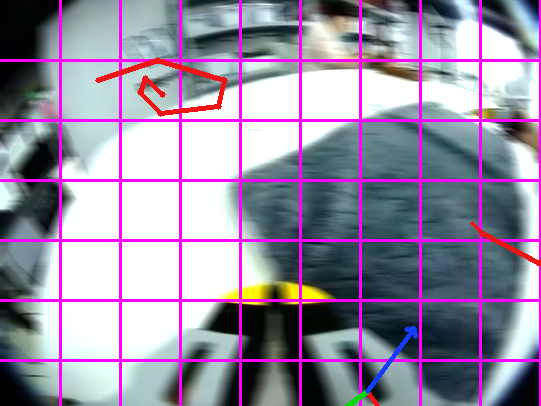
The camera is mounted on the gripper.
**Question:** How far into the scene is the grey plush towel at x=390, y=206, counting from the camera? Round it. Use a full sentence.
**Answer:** From where the picture was taken, the grey plush towel at x=390, y=206 is about 15 cm away.

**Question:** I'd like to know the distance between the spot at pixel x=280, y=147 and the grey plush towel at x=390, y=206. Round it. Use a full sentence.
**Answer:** The distance separating the spot at pixel x=280, y=147 and the grey plush towel at x=390, y=206 is roughly 17 cm.

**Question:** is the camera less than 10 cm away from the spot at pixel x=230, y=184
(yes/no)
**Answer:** no

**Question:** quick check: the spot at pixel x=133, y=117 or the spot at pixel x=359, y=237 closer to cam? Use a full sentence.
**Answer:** Checking the spot at pixel x=133, y=117 against the spot at pixel x=359, y=237, the one with less depth is the spot at pixel x=359, y=237.

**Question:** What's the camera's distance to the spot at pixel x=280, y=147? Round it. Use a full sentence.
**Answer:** Relative to the camera, the spot at pixel x=280, y=147 sits at a depth of 27 cm.

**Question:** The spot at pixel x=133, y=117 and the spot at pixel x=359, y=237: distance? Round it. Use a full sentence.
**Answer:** The distance from the spot at pixel x=133, y=117 to the spot at pixel x=359, y=237 is 258 cm.

